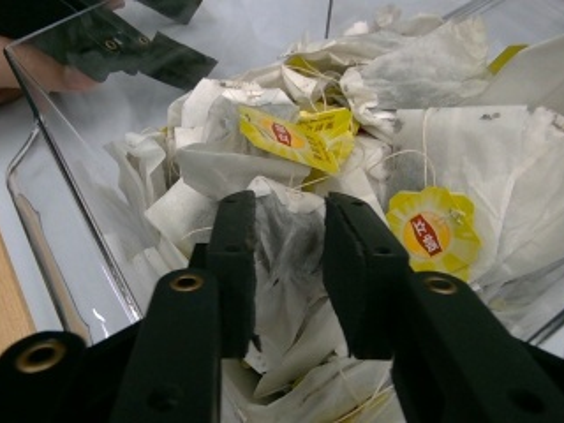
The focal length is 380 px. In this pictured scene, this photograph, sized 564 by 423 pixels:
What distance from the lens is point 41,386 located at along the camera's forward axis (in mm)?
50

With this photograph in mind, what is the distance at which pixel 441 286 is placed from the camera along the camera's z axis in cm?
7.2

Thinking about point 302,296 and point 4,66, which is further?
point 4,66

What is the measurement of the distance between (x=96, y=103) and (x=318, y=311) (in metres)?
0.19

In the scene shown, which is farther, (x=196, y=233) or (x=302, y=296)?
(x=196, y=233)

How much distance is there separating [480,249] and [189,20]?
0.795 ft

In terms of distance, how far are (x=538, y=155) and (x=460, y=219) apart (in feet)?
0.10

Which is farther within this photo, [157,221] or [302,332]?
[157,221]

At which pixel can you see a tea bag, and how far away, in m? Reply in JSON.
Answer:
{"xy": [286, 256], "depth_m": 0.095}

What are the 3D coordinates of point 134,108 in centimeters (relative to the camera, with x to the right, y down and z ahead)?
(-8.8, -6.2, 22.3)

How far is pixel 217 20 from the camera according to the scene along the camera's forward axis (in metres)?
0.27

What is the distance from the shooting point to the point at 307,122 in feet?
0.45

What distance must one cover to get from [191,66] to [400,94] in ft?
0.41

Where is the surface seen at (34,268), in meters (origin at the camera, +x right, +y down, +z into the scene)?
(-0.120, 0.028, 0.178)

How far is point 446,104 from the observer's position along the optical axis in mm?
143

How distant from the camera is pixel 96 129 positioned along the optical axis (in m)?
0.22

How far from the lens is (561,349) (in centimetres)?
16.6

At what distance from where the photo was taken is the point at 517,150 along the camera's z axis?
0.12 meters
